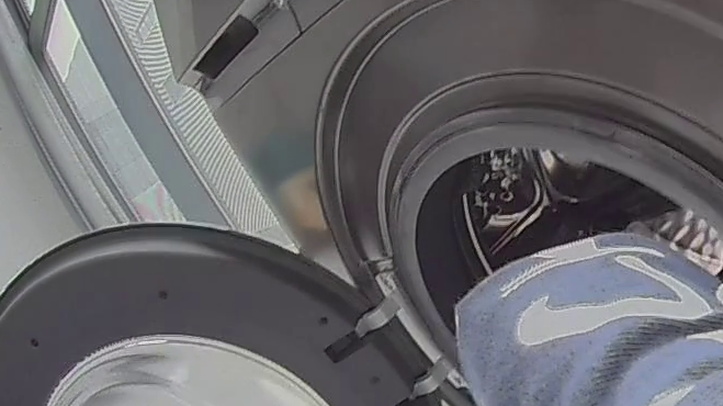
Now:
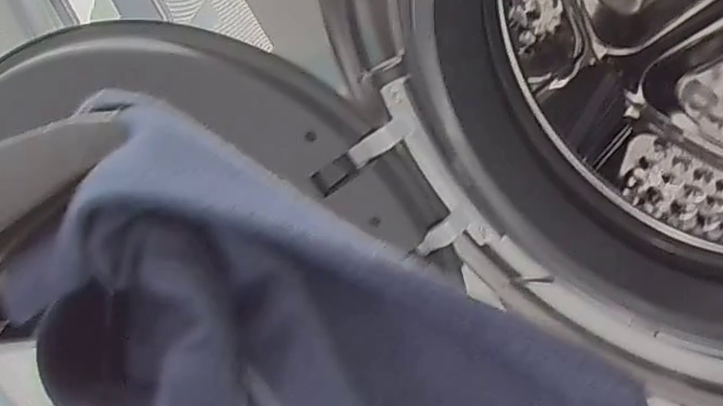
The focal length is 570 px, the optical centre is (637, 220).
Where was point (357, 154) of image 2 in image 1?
[360, 329]
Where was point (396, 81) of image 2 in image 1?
[387, 274]
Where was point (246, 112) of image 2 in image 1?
[272, 303]
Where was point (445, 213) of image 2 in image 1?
[429, 366]
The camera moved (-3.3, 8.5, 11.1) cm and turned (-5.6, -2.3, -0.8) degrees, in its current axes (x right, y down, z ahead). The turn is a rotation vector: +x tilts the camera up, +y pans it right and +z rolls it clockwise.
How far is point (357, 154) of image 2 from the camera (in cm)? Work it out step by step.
Same point in image 1: (360, 329)
Lens distortion: too large to triangulate
Depth: about 33.2 cm
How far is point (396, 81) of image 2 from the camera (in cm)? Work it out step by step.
Same point in image 1: (387, 274)
Lens distortion: too large to triangulate
Depth: about 33.7 cm
